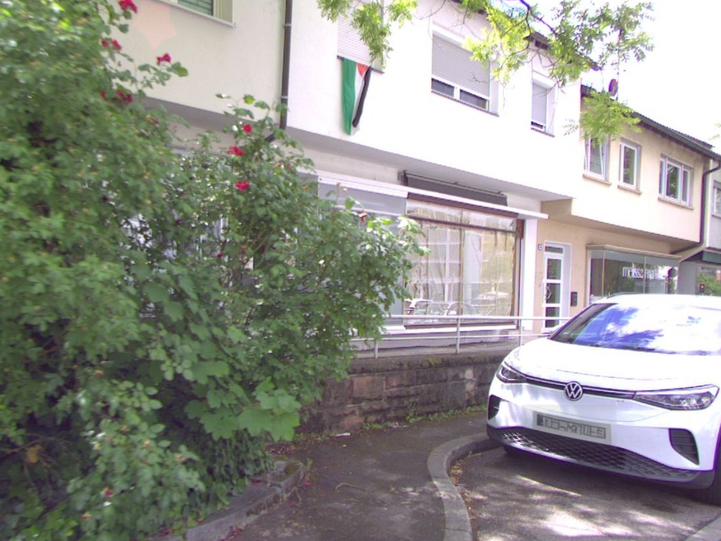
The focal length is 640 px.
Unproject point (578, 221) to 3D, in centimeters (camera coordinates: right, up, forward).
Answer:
(596, 128, 1908)

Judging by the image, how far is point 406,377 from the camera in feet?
22.2

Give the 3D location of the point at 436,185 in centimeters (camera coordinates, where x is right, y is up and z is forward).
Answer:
(148, 165, 1350)

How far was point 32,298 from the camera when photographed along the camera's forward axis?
6.58 ft

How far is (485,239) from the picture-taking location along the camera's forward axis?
14734 millimetres

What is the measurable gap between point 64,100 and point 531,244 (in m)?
15.8

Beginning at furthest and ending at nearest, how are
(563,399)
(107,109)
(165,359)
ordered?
(563,399), (165,359), (107,109)

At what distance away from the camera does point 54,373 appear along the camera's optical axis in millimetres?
3229

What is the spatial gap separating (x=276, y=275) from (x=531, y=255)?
14.1 m

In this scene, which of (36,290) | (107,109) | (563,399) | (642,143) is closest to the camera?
(36,290)

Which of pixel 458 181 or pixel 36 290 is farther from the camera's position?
pixel 458 181

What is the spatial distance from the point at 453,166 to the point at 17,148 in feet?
37.3

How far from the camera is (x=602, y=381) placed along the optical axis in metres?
5.37

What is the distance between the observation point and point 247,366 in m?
3.33

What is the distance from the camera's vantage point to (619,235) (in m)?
21.3

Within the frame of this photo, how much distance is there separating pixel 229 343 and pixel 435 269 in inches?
400

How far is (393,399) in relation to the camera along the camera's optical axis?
21.7 feet

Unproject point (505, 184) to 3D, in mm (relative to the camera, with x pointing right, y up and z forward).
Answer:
(3179, 1842, 15104)

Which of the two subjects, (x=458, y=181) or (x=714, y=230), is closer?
(x=458, y=181)

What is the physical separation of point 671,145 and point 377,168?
43.0ft

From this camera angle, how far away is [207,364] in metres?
3.24

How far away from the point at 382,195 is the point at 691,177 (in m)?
16.0

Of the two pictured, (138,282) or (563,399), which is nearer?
(138,282)
